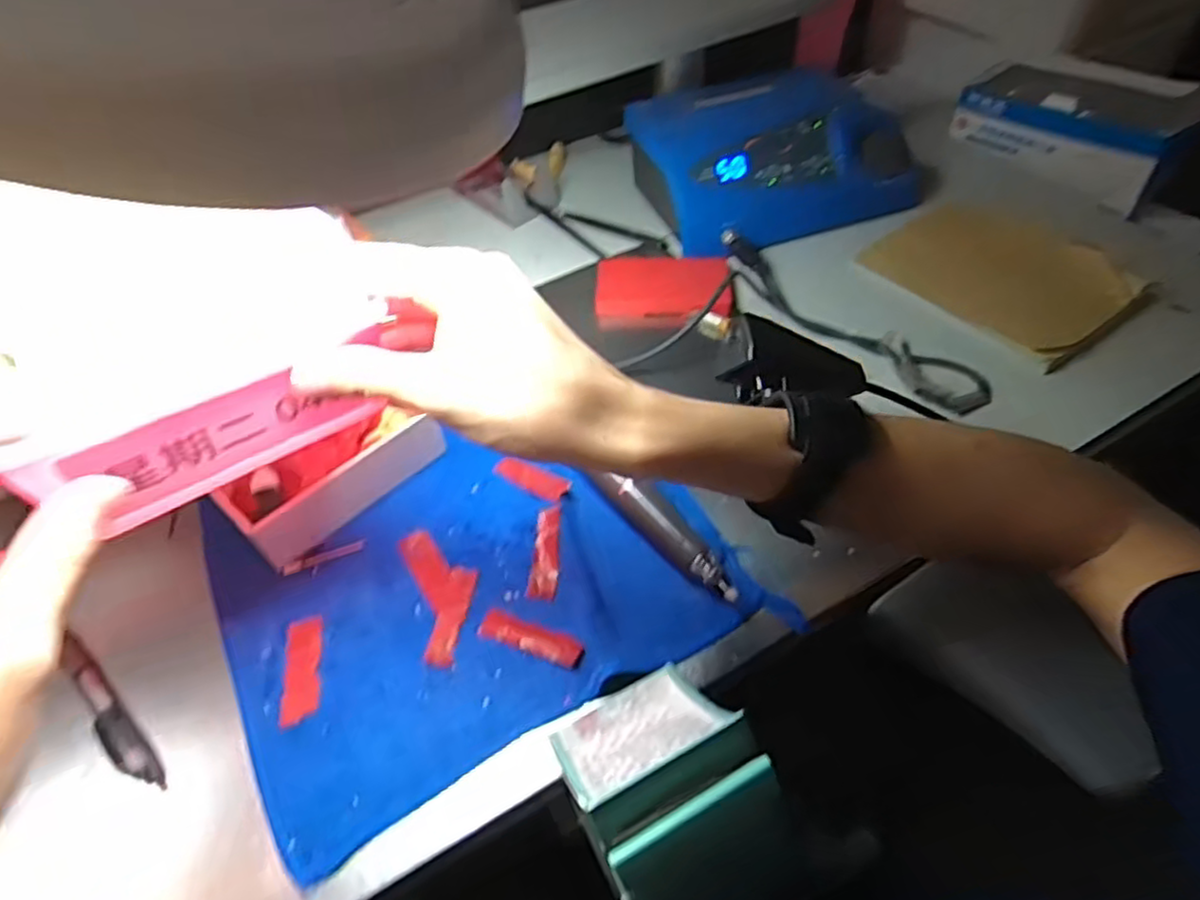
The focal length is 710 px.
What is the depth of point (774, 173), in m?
0.614
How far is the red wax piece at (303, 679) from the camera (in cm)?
39.6
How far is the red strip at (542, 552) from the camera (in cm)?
43.0
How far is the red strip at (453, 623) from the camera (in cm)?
41.0
